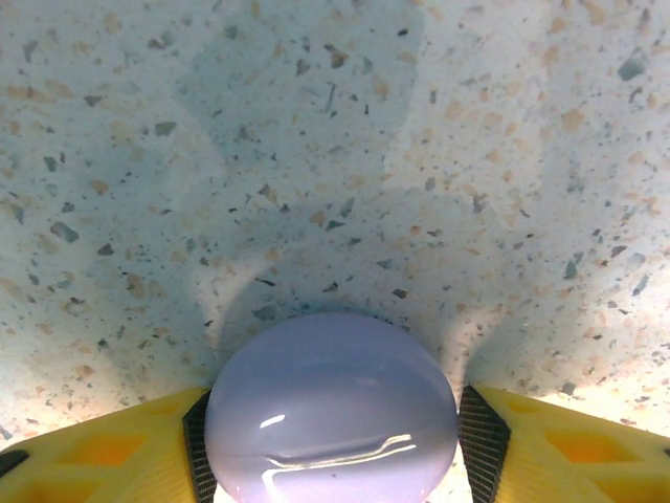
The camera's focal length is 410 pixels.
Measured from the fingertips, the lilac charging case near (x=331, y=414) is 2.1 cm away.
